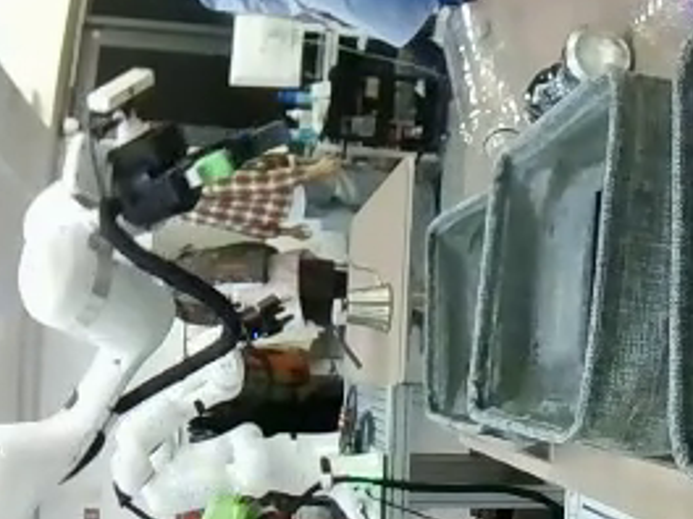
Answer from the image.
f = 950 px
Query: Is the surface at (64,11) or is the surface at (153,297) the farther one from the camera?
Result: The surface at (64,11).
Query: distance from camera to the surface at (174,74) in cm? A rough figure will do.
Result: 593 cm.
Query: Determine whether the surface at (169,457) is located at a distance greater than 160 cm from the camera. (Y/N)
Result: Y.
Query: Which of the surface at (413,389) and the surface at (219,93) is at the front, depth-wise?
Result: The surface at (413,389).
